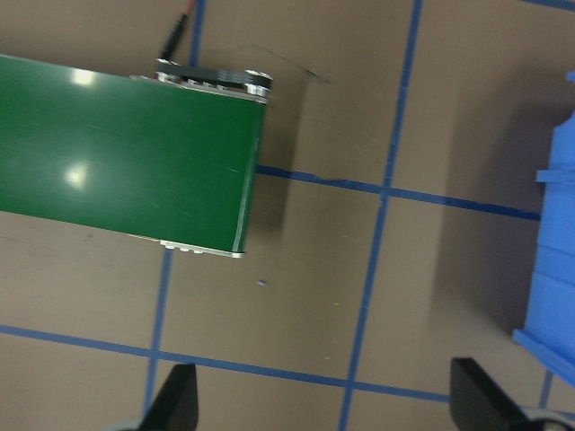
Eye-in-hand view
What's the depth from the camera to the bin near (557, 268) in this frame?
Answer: 44.2 cm.
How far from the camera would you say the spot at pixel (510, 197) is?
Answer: 48.6 cm.
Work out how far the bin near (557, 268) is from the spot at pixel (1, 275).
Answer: 62.9 cm.
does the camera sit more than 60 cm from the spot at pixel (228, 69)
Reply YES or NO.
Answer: NO.
